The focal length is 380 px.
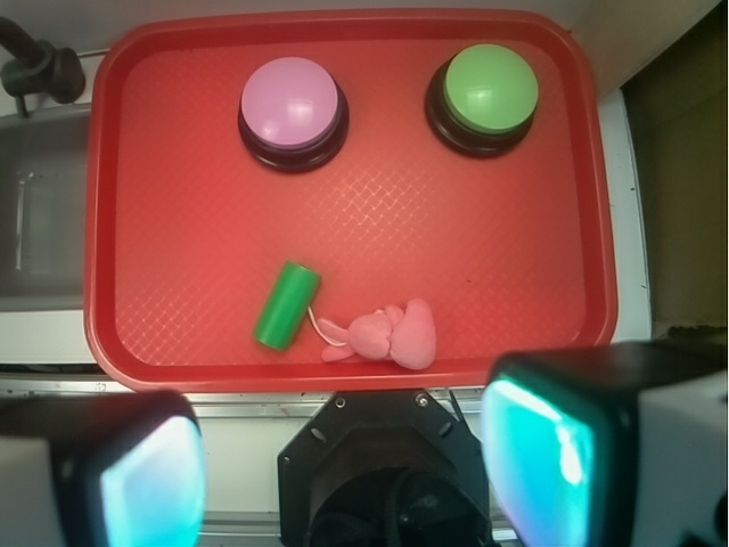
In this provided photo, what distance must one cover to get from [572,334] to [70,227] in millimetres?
397

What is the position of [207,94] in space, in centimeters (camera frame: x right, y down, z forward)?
(-10.9, -14.5, 28.8)

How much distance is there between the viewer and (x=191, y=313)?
10.81 inches

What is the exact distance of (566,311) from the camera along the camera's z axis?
28.2 cm

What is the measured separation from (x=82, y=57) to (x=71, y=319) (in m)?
0.219

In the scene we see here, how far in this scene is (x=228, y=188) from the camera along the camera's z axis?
282 millimetres

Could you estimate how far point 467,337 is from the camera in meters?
0.278

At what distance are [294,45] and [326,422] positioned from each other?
0.951 ft

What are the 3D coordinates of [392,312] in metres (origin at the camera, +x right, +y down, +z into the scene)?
(0.032, 0.023, 0.261)

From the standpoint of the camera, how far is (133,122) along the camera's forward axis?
11.18 inches

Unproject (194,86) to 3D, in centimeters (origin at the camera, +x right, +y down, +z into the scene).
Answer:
(-12.0, -15.2, 28.8)

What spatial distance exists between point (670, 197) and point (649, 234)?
33mm

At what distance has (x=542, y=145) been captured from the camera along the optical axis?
0.291 meters

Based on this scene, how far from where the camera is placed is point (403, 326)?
0.252m

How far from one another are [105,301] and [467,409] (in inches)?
10.90

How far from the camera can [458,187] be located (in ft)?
0.941

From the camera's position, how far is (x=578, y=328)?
281 mm

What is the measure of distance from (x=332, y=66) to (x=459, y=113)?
108 mm
